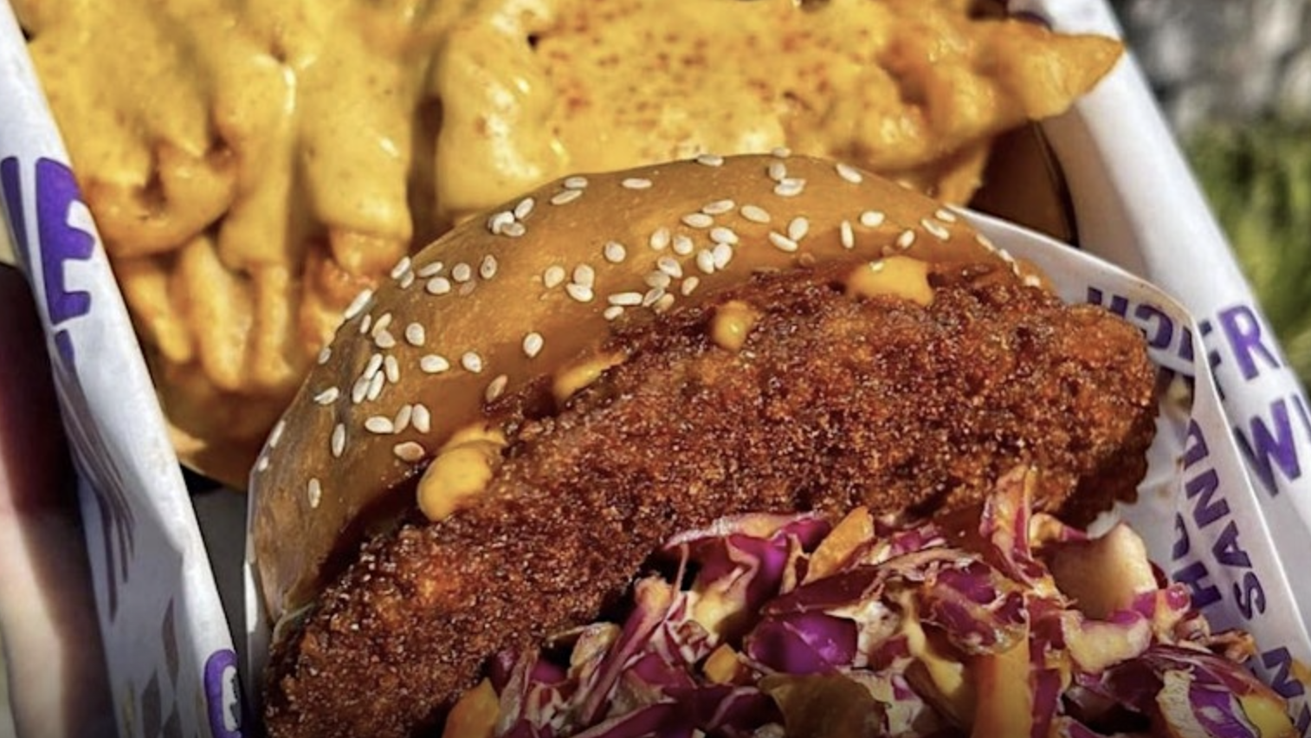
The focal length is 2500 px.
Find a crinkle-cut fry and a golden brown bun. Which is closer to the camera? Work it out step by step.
Crinkle-cut fry: pixel (216, 313), depth ≈ 38.6 cm
Golden brown bun: pixel (555, 314), depth ≈ 34.2 cm
Comparison: 34.2 < 38.6
Answer: golden brown bun
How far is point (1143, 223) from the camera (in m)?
0.391
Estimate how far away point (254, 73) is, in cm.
37.3
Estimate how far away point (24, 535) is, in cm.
40.7
